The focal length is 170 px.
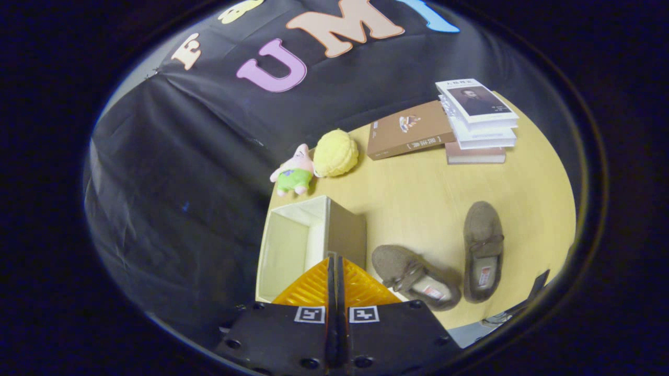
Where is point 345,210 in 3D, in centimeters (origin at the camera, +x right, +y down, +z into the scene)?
(1.3, 3.9, 37.7)

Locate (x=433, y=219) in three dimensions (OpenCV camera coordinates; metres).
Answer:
(0.216, 0.066, 0.352)

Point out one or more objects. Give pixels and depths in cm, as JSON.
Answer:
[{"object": "storage box", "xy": [292, 245], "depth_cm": 47.5}, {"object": "brown book", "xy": [407, 130], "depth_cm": 44.3}, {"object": "yellow round plush", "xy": [335, 153], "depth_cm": 52.1}]

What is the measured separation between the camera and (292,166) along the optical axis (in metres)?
0.612

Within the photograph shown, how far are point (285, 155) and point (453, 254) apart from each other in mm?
1054

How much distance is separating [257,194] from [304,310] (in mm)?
959

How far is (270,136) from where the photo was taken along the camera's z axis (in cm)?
90.9

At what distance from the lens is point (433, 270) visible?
29.6cm

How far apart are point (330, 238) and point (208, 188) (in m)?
0.729

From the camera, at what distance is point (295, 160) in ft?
2.092

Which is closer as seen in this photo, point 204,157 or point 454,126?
point 454,126

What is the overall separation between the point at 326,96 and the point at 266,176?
0.627 meters

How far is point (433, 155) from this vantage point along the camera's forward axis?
0.421 meters

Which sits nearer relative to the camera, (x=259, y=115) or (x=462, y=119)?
(x=462, y=119)

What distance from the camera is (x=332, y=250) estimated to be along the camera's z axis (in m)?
0.292

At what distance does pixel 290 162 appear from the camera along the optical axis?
63.9cm

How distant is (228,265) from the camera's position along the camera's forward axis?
602 mm

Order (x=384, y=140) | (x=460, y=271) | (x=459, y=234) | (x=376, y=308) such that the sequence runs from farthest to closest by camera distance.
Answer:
(x=384, y=140) > (x=459, y=234) > (x=460, y=271) > (x=376, y=308)
